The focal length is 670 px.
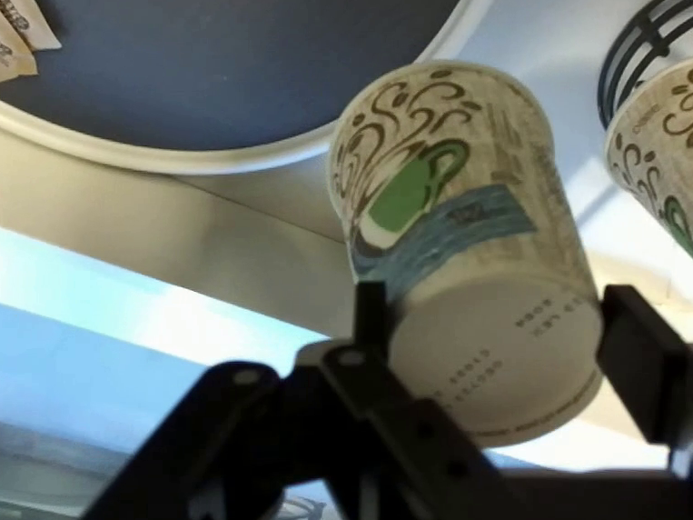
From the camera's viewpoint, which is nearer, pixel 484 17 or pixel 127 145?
pixel 484 17

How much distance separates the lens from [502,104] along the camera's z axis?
0.216 meters

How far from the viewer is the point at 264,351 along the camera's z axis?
1.858ft

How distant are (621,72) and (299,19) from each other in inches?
8.29

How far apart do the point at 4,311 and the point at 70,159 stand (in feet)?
0.563

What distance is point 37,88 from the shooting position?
0.465m

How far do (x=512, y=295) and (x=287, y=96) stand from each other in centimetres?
33.3

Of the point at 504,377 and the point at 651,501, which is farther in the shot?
the point at 504,377

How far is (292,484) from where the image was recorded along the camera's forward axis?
12.0 centimetres

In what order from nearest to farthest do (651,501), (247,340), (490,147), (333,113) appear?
(651,501)
(490,147)
(333,113)
(247,340)

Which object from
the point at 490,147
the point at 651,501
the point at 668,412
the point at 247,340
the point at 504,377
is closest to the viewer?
the point at 651,501

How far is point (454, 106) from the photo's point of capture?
0.696 feet

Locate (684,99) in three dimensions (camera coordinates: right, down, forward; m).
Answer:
(0.156, -0.074, 0.300)

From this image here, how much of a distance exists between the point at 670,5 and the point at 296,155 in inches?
10.24

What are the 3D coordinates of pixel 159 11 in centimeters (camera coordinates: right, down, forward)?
(-11.6, -15.5, 41.9)

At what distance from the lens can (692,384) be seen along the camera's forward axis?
0.376 feet

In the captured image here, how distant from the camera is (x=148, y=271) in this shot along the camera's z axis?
1.660ft

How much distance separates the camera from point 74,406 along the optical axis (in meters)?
0.694

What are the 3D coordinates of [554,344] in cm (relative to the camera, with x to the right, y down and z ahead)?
(5.2, 2.1, 16.3)

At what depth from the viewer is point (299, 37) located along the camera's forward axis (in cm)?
42.3

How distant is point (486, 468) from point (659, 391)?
0.061 meters

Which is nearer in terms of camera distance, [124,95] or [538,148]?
[538,148]

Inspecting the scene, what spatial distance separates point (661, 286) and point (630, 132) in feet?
1.064
